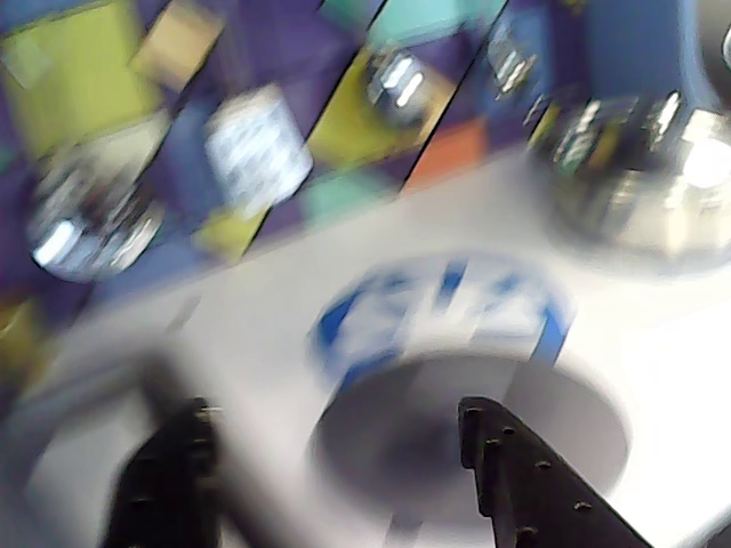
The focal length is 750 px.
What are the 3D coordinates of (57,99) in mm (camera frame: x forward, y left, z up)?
(335, 155, 79)

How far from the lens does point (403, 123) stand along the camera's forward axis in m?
0.445

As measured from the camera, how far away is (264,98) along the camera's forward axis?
38.9cm

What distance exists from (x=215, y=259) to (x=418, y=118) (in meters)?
0.146

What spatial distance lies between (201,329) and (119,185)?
8.3cm

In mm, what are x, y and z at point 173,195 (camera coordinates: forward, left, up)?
(386, 114, 39)

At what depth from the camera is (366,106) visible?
1.406 feet

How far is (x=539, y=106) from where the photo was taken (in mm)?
489

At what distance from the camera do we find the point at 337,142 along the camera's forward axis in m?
0.430

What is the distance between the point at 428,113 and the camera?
45.2 cm

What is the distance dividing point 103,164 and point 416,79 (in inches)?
7.21

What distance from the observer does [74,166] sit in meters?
0.350

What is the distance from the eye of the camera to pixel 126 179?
365 millimetres

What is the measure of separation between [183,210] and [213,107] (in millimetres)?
57

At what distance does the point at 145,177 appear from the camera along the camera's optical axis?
372 mm

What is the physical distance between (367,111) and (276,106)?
59mm

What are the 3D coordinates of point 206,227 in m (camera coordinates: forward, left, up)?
(0.407, 0.102, 0.023)
